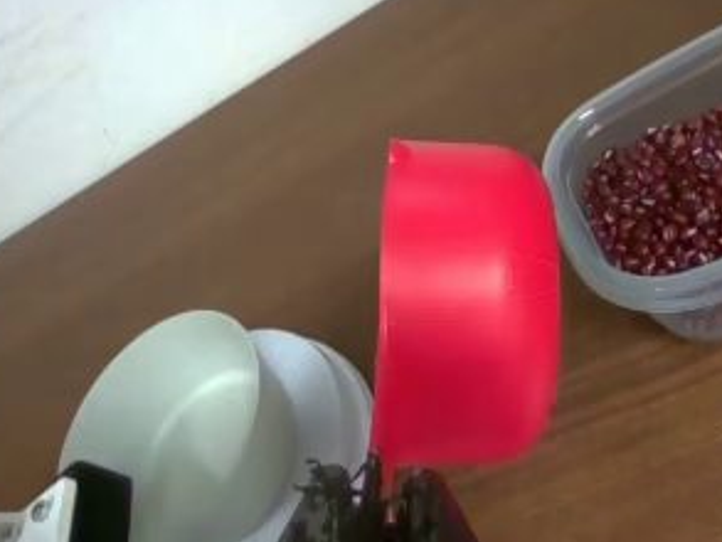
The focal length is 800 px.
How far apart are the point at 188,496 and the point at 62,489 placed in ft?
0.367

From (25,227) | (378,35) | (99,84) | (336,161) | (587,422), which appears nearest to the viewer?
(587,422)

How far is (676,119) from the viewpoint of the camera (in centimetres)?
35.3

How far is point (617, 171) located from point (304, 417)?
0.615ft

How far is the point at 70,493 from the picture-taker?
0.986ft

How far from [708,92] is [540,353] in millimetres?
302

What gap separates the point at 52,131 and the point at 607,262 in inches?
21.23

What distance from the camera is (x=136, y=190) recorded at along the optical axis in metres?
0.692

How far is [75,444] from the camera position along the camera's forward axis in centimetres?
40.5

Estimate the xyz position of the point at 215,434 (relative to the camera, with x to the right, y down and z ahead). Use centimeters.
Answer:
(-7.3, 8.3, 41.7)

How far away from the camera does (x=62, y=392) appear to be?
58.6cm

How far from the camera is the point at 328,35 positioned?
2.182 ft

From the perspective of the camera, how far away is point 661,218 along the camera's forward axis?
321 millimetres

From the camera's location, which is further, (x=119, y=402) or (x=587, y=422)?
(x=119, y=402)

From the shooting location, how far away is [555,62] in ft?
1.630

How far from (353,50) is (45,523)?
1.457 ft

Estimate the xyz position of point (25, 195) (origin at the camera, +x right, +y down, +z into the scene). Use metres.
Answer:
(-0.310, -0.070, 0.749)

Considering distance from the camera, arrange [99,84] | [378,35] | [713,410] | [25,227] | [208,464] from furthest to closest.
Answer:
[25,227] → [99,84] → [378,35] → [208,464] → [713,410]

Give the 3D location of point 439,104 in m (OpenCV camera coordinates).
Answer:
(0.054, -0.113, 0.536)

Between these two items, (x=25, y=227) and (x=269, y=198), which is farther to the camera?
(x=25, y=227)

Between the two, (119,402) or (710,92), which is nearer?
(710,92)

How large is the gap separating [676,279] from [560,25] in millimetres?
283

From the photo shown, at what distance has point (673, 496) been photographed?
32.1 cm
